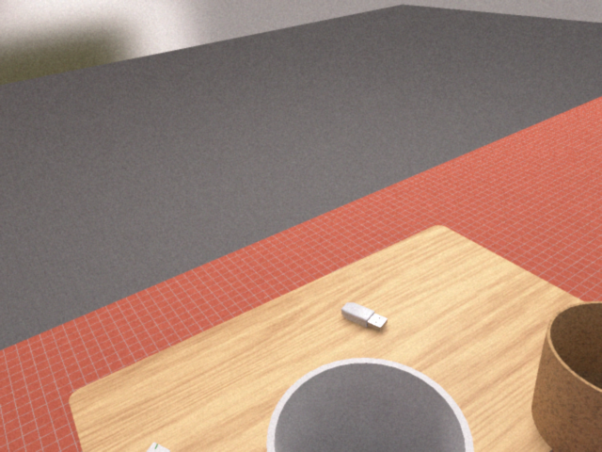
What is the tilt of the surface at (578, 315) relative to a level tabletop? 90°
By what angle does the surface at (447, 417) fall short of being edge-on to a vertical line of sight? 0°
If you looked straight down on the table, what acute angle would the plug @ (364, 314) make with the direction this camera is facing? 50°
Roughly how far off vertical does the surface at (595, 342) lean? 1°
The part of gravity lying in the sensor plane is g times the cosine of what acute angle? 31°
